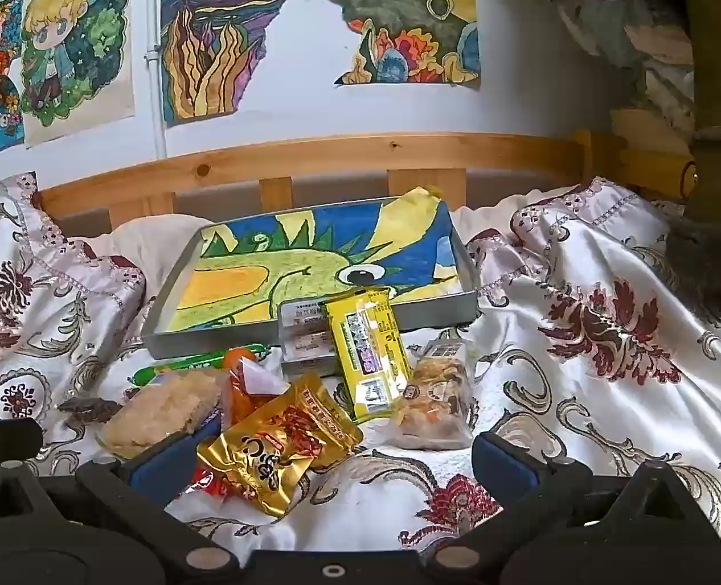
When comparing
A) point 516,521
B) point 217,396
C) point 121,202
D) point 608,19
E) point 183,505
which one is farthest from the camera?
point 121,202

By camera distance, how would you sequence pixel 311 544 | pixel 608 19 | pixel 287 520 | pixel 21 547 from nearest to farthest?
pixel 21 547, pixel 311 544, pixel 287 520, pixel 608 19

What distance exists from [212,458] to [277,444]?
4.2 cm

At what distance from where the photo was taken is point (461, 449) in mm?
222

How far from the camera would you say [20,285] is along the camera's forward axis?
43.3cm

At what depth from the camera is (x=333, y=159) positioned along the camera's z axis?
0.598 meters

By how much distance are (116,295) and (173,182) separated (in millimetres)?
219

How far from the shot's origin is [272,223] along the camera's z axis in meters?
0.605

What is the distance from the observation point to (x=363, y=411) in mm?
299

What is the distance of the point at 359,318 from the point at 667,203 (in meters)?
0.400

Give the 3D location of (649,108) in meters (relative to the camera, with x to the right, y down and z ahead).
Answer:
(0.412, -0.271, 0.460)

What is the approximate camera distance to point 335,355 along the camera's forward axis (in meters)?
0.332

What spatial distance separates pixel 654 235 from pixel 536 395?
0.842ft

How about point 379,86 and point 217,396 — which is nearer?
point 217,396

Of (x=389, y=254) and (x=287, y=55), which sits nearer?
(x=389, y=254)

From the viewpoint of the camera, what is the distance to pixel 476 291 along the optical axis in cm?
39.0

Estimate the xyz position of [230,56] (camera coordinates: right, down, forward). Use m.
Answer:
(-0.202, -0.390, 0.592)

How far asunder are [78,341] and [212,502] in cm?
27.7

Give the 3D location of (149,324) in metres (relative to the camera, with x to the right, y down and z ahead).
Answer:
(-0.235, 0.032, 0.433)

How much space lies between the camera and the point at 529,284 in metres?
0.410

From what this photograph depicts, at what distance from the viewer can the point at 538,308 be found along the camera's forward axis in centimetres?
39.2

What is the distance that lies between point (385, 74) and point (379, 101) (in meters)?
0.047

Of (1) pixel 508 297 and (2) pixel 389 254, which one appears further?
(2) pixel 389 254
